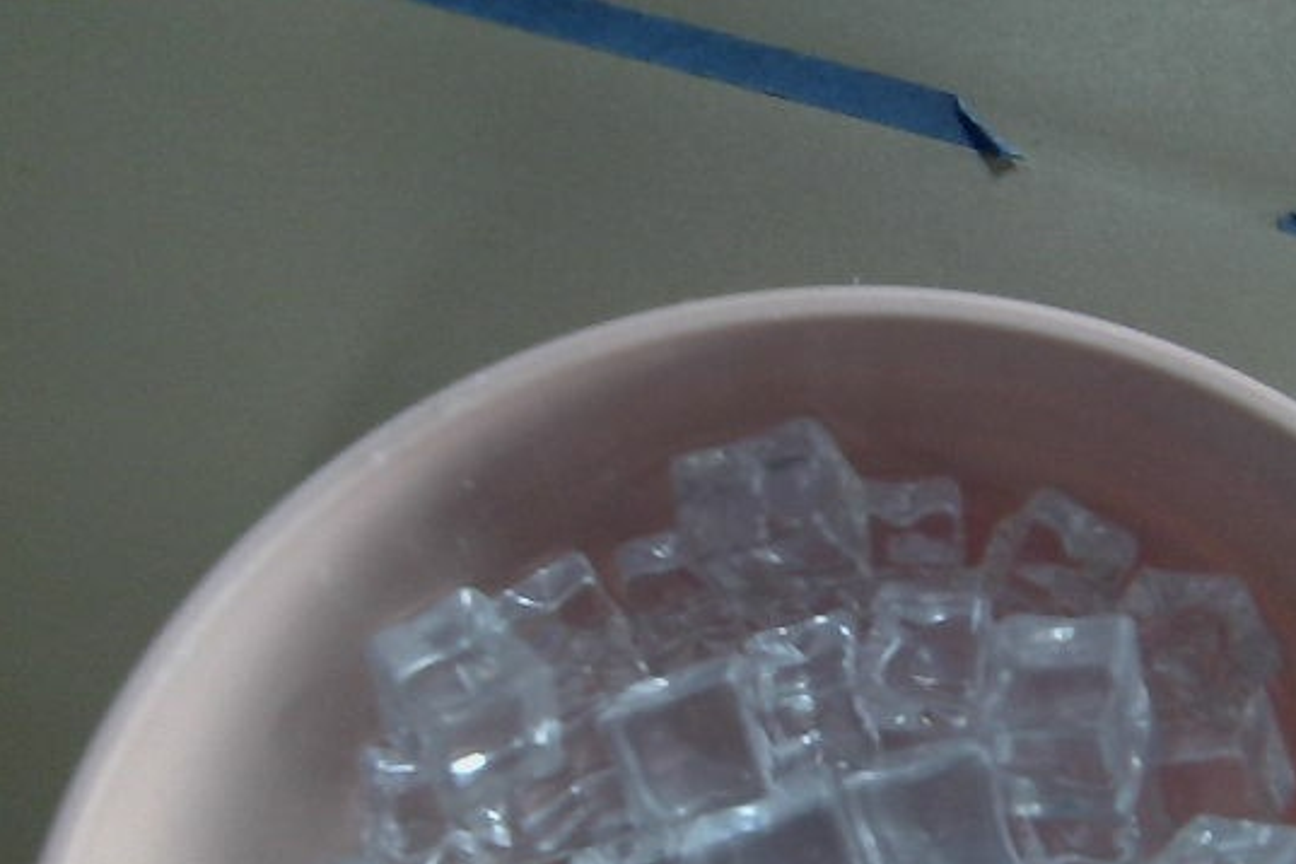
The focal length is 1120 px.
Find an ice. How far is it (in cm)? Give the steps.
Location: (927, 812)
Opposite edges: (862, 853), (1004, 816)
Size in pixels = sqrt((1004 - 862)^2 + (853 - 816)^2) = 147 px
Real size ≈ 2.1 cm
Distance = focal length * real size / size in pixels = 1120 * 2.1 / 147 = 16.0 cm
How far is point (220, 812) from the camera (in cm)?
15.0
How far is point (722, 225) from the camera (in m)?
0.232
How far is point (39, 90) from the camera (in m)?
0.238
